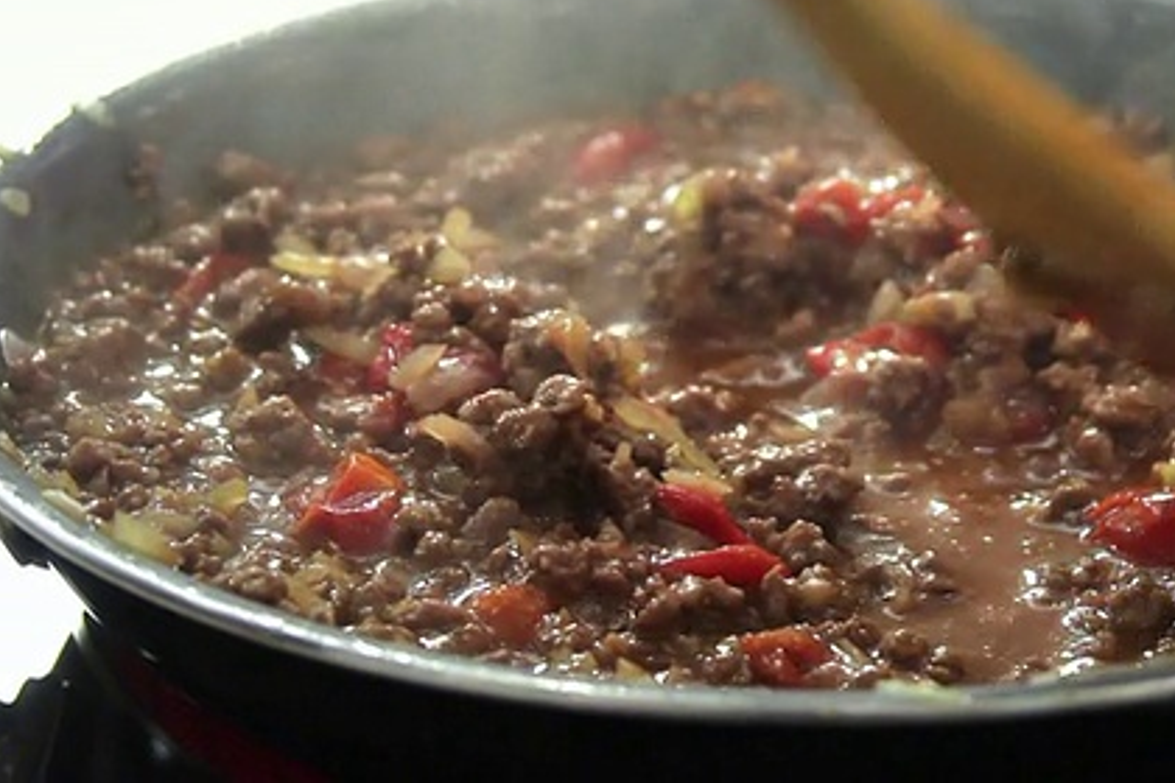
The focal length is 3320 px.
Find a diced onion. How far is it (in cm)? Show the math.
Position in the image: (337, 269)
Edges: (269, 261), (393, 275)
Span in the image = sqrt((393 - 269)^2 + (275 - 261)^2) = 125 px
Physical span: about 2.3 cm
Distance from the camera = focal length * physical span / span in the image = 3320 * 2.3 / 125 = 61.1 cm
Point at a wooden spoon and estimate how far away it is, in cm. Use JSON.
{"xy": [1056, 177], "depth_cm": 49.9}
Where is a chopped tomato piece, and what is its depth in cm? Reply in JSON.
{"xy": [1168, 529], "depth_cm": 54.0}
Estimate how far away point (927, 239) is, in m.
0.62
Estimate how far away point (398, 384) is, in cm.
57.3
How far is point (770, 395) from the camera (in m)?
0.59
